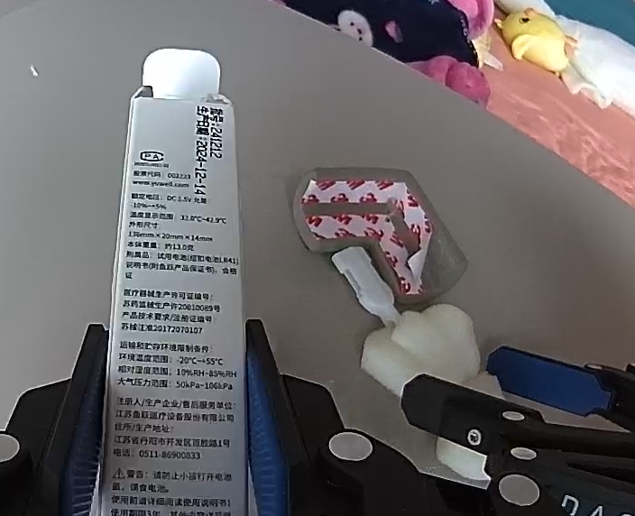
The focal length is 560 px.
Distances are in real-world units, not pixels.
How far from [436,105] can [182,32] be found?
18.4 cm

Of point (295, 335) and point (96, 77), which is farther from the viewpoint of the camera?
point (96, 77)

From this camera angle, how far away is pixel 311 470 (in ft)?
0.263

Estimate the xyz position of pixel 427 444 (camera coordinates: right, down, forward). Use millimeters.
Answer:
(46, 73, 210)

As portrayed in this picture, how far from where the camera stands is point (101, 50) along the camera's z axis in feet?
0.973

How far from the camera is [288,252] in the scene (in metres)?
0.247

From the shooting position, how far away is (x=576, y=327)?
0.950ft

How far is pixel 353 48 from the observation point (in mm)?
401

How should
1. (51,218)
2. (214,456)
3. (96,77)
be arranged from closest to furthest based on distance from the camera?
(214,456) → (51,218) → (96,77)

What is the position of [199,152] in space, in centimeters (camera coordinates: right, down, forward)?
(-2.7, -2.4, 12.5)

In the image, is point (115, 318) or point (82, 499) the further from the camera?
point (115, 318)

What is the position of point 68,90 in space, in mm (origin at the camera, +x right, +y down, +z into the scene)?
(-130, -89, 264)

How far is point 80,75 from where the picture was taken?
276 millimetres

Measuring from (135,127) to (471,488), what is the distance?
0.105 m

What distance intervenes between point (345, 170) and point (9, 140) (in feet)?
0.515

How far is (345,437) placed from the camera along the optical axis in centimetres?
8.5

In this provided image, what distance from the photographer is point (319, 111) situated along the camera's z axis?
12.91 inches

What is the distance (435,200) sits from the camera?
31.0 cm

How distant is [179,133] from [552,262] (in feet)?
0.864

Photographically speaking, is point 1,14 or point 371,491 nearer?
point 371,491

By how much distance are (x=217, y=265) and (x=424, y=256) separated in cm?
14.4

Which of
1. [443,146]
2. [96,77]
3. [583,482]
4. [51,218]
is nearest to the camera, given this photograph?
[583,482]

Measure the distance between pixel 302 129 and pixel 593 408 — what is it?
0.211 meters
